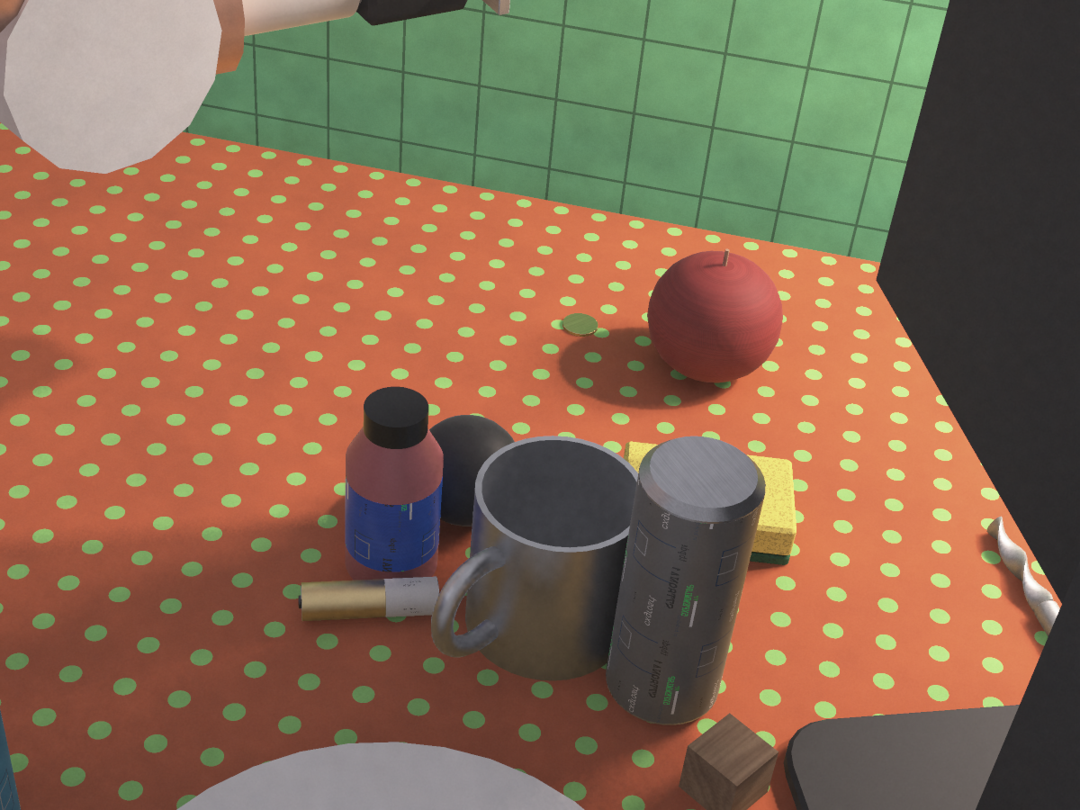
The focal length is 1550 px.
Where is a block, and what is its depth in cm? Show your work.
Position in the image: (728, 767)
Edge pixels: (693, 741), (761, 796)
Size in pixels = √((761 − 693)² + (796 − 741)²) = 87 px
Real size ≈ 4.0 cm
Depth = focal length × real size ÷ size in pixels = 1550 × 4.0 ÷ 87 = 71.3 cm
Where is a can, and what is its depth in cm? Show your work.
Position in the image: (682, 577)
Edge pixels: (623, 570), (742, 590)
Size in pixels = √((742 − 623)² + (590 − 570)²) = 121 px
Real size ≈ 5.1 cm
Depth = focal length × real size ÷ size in pixels = 1550 × 5.1 ÷ 121 = 65.3 cm
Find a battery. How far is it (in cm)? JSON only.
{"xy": [368, 598], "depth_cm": 73.0}
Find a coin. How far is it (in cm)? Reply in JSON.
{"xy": [580, 324], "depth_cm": 94.2}
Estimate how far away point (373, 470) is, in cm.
71.2
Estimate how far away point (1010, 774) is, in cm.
59.3
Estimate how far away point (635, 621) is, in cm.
67.2
